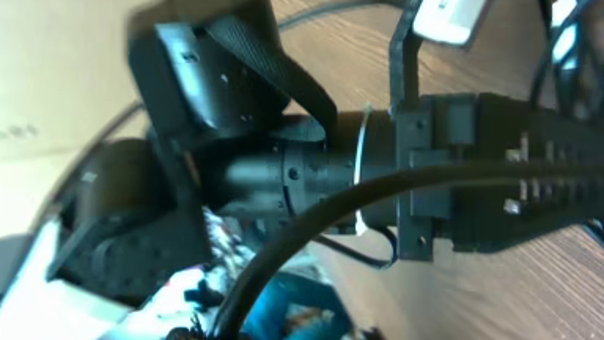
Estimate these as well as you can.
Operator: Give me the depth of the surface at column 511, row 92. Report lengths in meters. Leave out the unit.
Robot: 0.31
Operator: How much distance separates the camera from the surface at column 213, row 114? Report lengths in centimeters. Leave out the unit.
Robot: 22
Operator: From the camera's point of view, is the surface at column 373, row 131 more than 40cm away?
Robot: no
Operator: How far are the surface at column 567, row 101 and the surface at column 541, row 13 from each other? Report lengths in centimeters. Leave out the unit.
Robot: 5
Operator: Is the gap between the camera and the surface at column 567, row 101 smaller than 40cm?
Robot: yes
